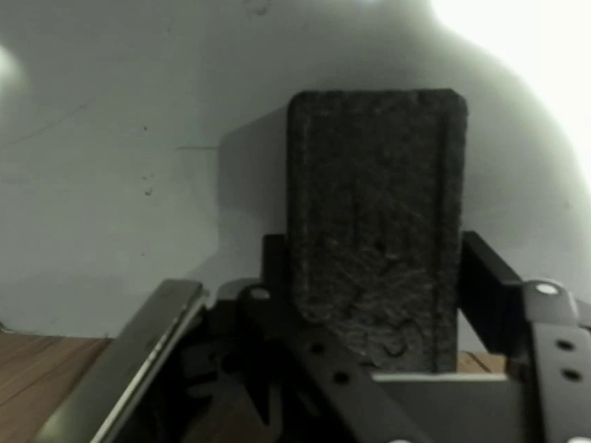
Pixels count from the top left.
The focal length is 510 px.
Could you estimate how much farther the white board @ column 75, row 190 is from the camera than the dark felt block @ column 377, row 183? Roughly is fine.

4 cm

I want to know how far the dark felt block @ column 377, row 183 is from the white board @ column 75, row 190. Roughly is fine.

11 cm

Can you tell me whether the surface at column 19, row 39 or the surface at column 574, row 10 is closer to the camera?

the surface at column 574, row 10

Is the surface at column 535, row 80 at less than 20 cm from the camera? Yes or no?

yes

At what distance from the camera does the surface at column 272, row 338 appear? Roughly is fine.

10 cm

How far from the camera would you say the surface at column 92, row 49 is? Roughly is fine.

18 cm

